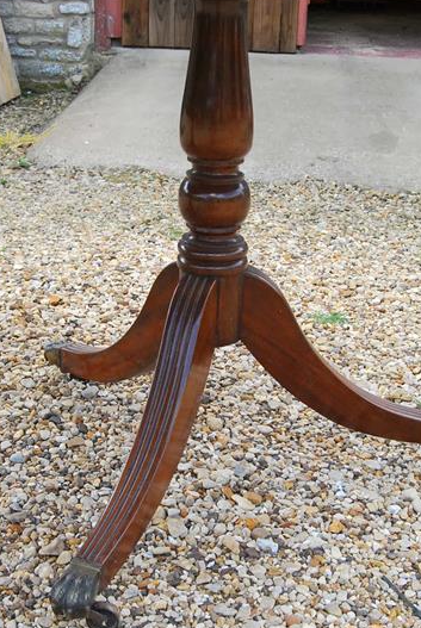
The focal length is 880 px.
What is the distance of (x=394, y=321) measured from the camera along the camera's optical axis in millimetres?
2347

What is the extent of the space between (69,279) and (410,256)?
1077mm

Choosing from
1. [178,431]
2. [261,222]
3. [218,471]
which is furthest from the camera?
[261,222]

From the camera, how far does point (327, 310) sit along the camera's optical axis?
94.5 inches

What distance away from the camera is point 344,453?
68.3 inches

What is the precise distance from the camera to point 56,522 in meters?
1.51

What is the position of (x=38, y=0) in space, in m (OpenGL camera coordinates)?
(-0.82, 1.49, -4.27)

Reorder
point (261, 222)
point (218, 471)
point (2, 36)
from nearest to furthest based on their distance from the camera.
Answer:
point (218, 471) → point (261, 222) → point (2, 36)

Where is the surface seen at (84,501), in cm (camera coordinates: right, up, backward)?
(-22, -33, -155)

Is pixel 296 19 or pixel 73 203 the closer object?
pixel 73 203

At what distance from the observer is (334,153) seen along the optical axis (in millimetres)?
3613

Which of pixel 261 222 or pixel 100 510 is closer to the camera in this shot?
pixel 100 510

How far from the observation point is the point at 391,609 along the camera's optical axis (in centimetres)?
134

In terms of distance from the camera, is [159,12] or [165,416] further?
[159,12]

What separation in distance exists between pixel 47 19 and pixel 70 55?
0.64 feet

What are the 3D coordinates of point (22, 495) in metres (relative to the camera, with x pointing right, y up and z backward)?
(-0.34, -0.32, -1.57)

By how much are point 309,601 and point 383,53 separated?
410 centimetres

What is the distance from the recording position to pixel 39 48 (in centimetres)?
439

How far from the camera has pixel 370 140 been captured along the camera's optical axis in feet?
12.2

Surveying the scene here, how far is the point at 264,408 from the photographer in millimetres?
1882

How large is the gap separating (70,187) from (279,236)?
0.87 metres

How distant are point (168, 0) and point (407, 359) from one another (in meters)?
3.10

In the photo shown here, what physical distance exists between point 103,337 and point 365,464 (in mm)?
778
